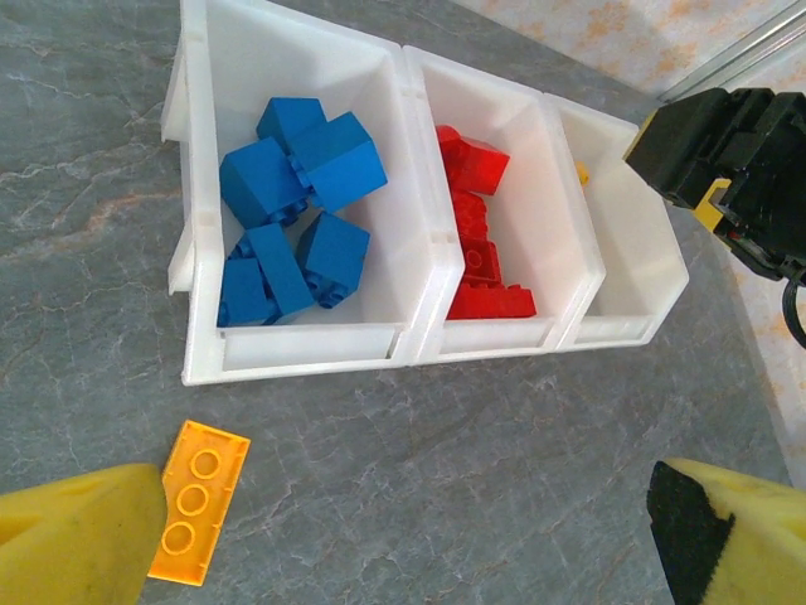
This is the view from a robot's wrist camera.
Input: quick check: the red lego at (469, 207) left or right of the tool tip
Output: Right.
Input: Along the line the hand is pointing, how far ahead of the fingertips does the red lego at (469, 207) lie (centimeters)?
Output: 28.5 cm.
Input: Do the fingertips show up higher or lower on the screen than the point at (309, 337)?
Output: Lower.
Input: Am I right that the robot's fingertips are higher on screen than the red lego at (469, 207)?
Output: No.
